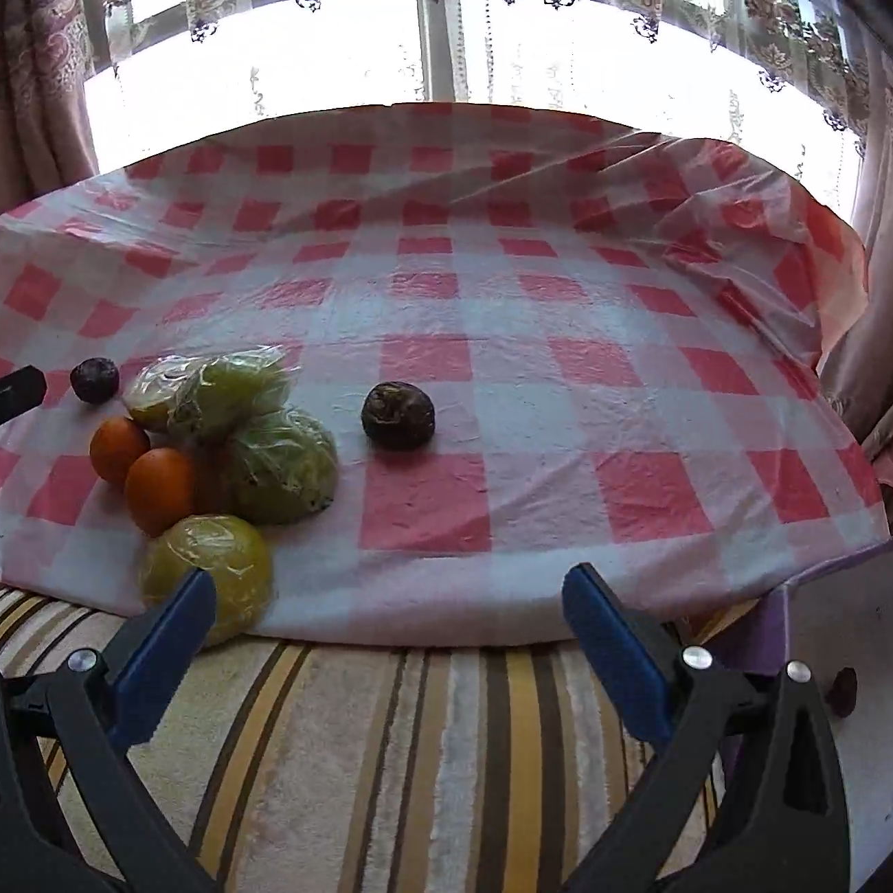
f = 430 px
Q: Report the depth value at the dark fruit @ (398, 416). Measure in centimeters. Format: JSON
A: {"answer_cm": 20.4}
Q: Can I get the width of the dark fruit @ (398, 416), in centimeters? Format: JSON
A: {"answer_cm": 3.7}
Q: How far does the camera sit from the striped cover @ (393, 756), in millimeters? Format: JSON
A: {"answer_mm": 105}
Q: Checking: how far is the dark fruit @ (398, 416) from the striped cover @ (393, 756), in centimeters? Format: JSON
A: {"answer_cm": 14.8}
